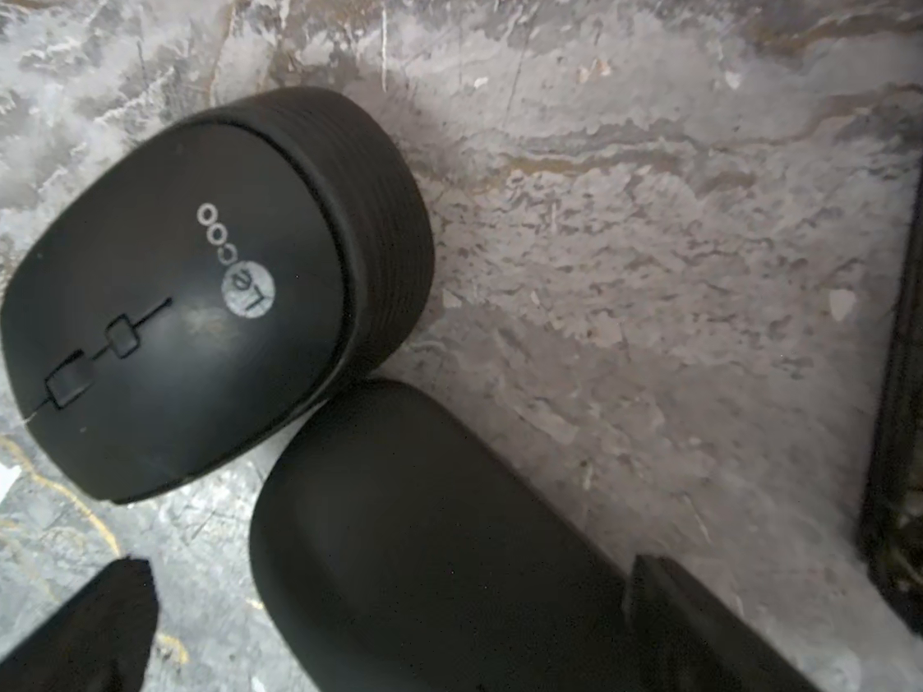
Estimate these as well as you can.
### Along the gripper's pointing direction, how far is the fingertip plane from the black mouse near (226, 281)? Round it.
Approx. 2 cm.

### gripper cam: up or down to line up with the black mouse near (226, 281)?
Up from the camera's view.

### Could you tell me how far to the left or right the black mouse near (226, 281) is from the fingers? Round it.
It comes to 3 cm to the left.

